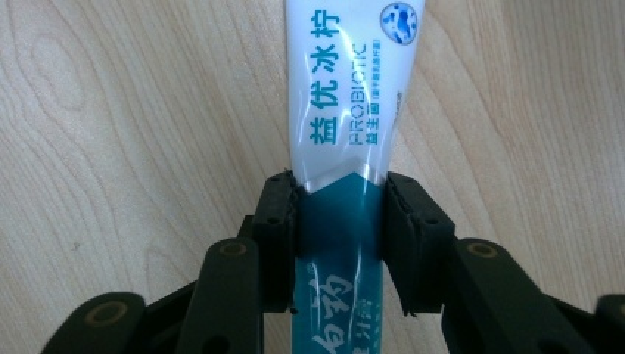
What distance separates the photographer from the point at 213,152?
0.110 meters

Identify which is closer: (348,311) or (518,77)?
(348,311)

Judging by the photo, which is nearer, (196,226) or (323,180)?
(323,180)

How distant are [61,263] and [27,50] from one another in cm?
7.2

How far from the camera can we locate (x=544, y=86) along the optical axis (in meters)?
0.112

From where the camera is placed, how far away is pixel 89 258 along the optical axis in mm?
114

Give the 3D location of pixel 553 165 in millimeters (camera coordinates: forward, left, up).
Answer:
(117, -89, 4)

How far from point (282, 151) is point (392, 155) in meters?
0.039

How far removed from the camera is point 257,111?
0.357 ft

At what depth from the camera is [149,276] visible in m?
0.116

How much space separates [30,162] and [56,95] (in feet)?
0.082

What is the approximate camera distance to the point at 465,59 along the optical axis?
11.0cm

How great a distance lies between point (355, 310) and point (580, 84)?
4.38 inches

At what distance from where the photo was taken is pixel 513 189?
0.385 feet

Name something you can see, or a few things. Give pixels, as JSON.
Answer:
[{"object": "white-and-teal tube", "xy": [347, 111]}]

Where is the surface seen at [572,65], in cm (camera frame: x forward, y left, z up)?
(11.2, -9.2, 3.9)

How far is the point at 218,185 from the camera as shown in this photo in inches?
4.41
